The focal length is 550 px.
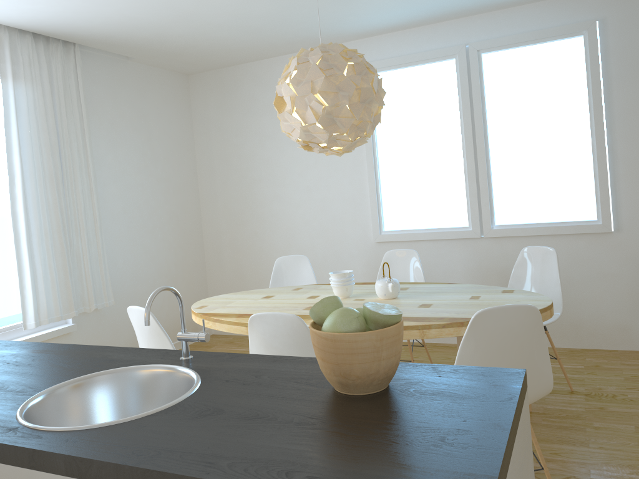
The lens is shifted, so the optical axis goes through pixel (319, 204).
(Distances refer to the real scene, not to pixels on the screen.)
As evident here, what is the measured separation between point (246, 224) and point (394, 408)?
14.9ft

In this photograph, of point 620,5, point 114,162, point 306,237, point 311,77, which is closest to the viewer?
point 311,77

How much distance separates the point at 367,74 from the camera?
299 cm

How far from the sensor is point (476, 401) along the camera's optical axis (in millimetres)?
1066

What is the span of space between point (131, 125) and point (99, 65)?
0.57 meters

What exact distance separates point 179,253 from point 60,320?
155 cm

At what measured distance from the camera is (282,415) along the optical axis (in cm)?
108

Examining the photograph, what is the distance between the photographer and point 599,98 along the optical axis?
408cm

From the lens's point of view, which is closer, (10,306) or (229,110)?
(10,306)

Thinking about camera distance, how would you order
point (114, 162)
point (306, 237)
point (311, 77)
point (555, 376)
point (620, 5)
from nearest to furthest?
point (311, 77), point (555, 376), point (620, 5), point (114, 162), point (306, 237)

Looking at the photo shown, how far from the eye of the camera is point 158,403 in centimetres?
146

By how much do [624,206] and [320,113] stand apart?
2.60 metres

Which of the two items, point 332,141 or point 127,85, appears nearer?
point 332,141

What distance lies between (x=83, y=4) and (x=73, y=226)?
1642 mm

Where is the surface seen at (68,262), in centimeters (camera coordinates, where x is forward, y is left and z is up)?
(409, 186, -43)

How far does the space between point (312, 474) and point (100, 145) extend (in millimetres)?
4249

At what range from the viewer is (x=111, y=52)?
15.6 feet

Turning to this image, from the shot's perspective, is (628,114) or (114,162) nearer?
(628,114)

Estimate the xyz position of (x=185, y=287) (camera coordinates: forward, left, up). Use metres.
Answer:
(5.44, 1.32, -0.82)

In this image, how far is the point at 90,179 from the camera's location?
4399mm

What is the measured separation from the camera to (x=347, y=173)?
5.02m

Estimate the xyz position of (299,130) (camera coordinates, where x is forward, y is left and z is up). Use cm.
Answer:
(302, 11, 41)

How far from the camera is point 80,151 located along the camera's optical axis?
4321 mm
